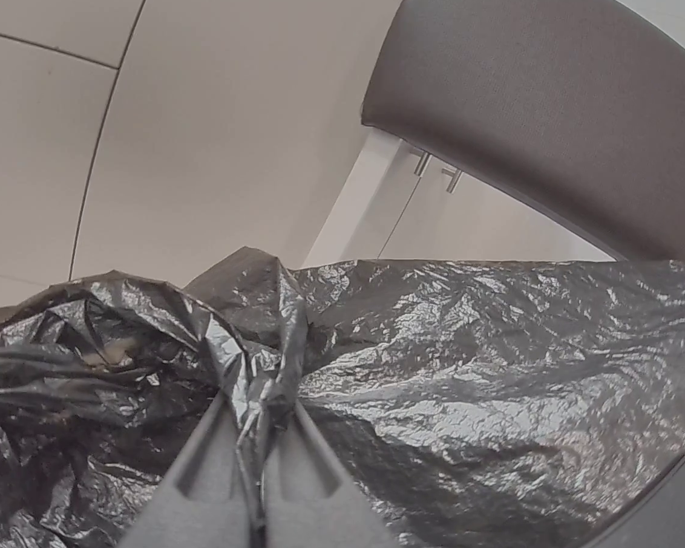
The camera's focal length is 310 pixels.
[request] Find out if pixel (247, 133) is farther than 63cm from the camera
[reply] nope
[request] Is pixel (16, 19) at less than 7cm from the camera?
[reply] nope
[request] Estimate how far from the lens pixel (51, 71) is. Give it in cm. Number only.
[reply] 13.4
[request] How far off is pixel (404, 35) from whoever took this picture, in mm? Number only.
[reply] 207
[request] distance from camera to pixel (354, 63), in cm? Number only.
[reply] 28.0
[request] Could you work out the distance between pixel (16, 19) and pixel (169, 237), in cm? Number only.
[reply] 23.9
